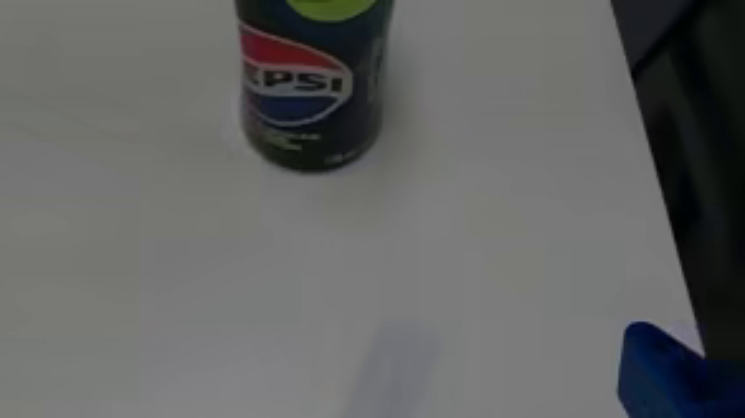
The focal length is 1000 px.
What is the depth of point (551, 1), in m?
0.388
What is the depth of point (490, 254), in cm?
32.8
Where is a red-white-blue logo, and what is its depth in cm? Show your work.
Pixel: (274, 79)
Edge pixels: (244, 70), (339, 103)
Apparent size = √((339 - 244)² + (103 - 70)²) = 101 px
True size ≈ 3.2 cm
Depth = focal length × true size / apparent size = 1000 × 3.2 / 101 = 31.7 cm
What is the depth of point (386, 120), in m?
0.359
